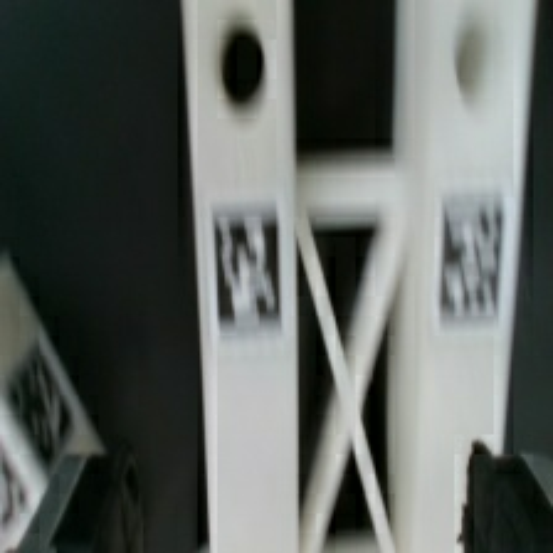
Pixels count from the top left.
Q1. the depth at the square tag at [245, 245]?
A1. About 11.7 cm.

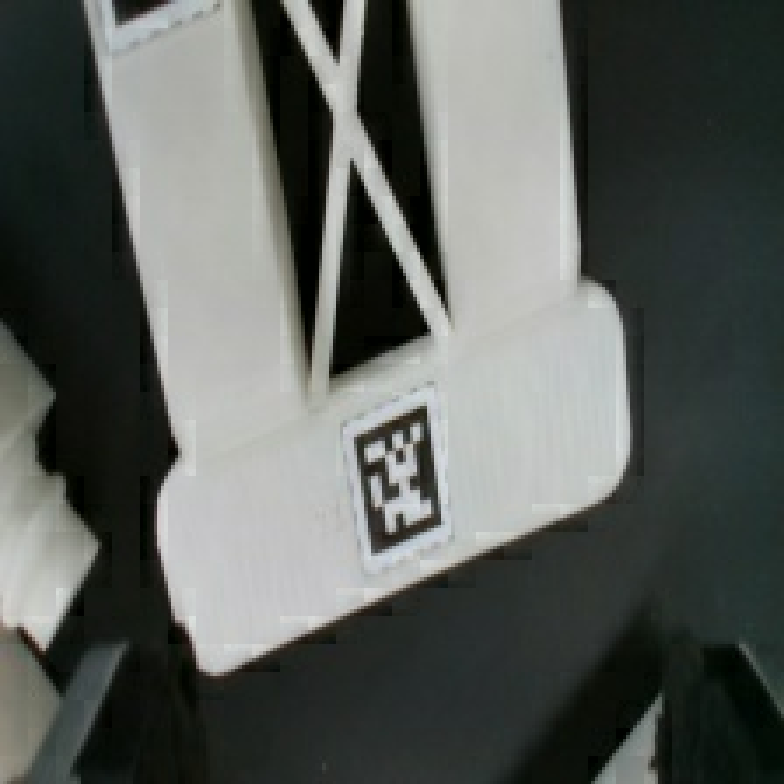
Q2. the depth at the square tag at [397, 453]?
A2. About 14.5 cm.

